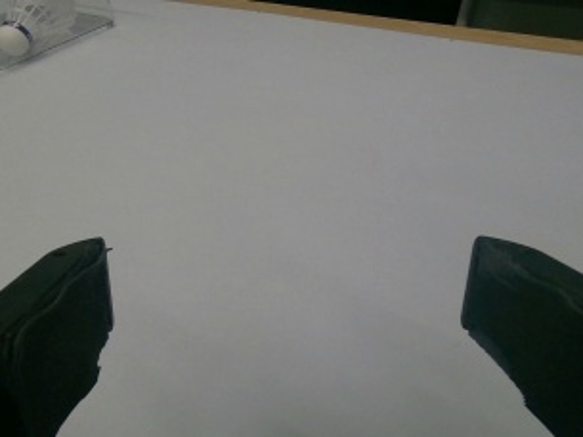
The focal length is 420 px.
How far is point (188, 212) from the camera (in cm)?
21.6
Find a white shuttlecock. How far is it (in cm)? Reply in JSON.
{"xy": [39, 20], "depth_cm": 38.0}
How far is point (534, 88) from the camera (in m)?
0.30
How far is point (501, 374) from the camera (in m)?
0.15
